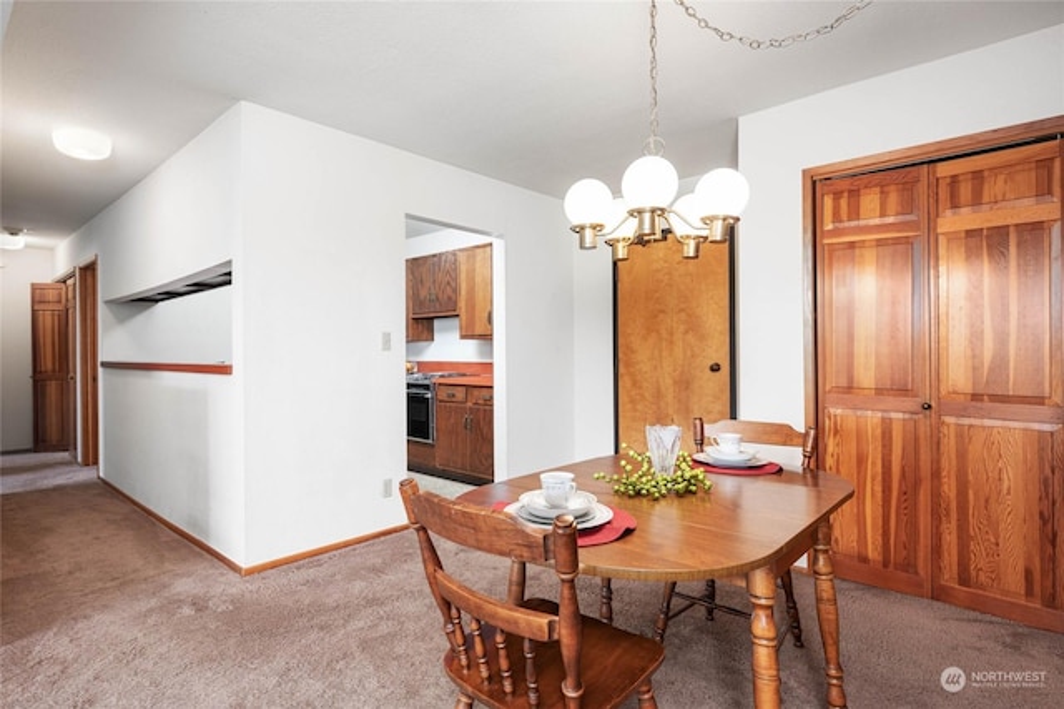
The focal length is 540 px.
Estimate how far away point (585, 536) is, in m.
1.23
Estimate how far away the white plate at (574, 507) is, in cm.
131.1
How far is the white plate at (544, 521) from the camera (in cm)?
129.0
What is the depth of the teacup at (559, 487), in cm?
128.5
